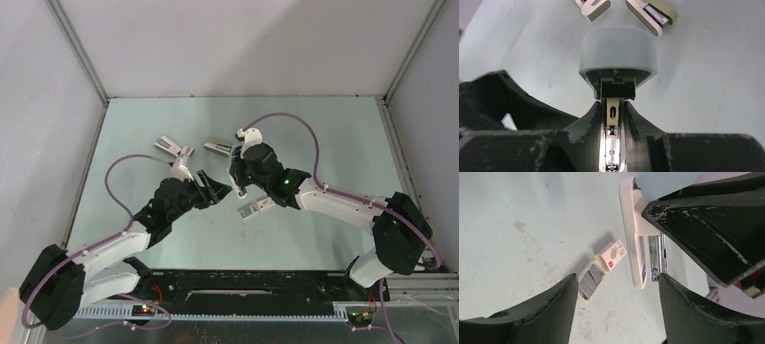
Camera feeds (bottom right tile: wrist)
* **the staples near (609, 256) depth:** 309 millimeters
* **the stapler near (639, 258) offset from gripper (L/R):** Right 17 millimeters
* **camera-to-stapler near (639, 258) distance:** 161 millimeters
